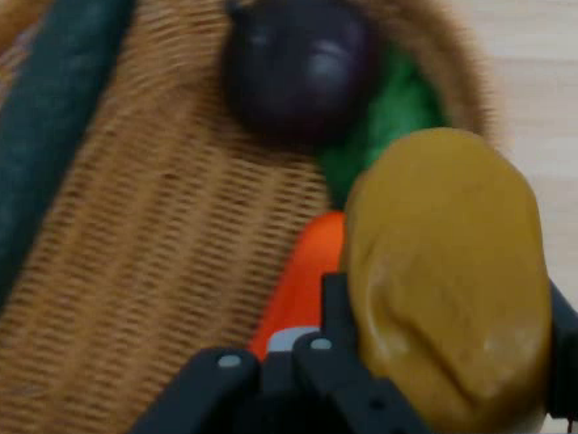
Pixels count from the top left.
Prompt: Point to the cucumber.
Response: <11, 157>

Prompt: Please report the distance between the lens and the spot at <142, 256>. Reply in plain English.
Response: About 40.7 cm.

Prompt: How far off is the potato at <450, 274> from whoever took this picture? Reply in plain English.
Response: About 16.1 cm from the camera.

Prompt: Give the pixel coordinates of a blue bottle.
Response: I can't answer that: there isn't a blue bottle in the photo.

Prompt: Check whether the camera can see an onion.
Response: yes

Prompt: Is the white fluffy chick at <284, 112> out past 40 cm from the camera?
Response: No white fluffy chick in view, so I can't say.

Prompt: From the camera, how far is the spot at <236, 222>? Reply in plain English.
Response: Its depth is about 40.9 cm.

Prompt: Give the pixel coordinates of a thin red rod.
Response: I don't see a thin red rod.

